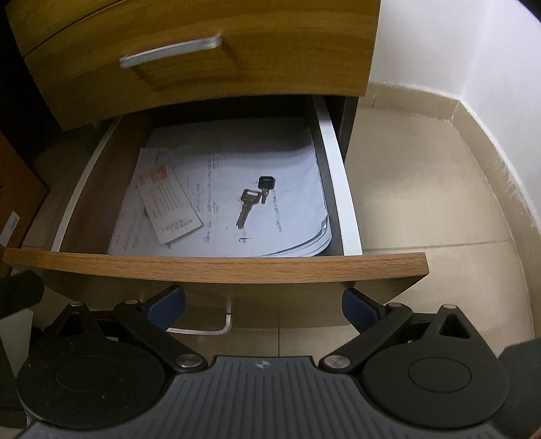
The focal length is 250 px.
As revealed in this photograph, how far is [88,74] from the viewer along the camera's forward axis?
0.661ft

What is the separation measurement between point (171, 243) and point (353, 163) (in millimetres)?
428

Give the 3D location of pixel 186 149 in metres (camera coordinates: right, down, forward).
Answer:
(-0.129, -0.128, 0.399)

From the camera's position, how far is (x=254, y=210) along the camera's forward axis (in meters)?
0.328

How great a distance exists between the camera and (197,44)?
7.10 inches

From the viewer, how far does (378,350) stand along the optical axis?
2.37 inches

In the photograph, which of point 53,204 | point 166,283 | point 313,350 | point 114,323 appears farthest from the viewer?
point 53,204

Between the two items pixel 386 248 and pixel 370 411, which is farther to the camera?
pixel 386 248

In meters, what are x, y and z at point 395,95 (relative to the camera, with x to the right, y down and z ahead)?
(0.403, -0.396, 0.611)

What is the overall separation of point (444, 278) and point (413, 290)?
0.080 m

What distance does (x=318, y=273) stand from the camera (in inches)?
4.71

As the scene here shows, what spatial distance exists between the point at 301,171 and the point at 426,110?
630mm

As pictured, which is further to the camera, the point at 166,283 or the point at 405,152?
the point at 405,152

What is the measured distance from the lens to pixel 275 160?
1.222 feet

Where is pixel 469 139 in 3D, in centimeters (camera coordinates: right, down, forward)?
(64.8, -27.1, 55.3)

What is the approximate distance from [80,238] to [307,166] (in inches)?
12.60

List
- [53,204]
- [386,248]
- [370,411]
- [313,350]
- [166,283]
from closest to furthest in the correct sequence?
1. [370,411]
2. [166,283]
3. [313,350]
4. [386,248]
5. [53,204]

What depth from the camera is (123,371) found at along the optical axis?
4.5 cm

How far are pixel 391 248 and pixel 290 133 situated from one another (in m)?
0.275

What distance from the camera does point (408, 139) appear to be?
579 mm

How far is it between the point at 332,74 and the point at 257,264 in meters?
0.214

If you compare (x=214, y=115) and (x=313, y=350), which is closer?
(x=313, y=350)

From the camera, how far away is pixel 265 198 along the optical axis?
0.336m
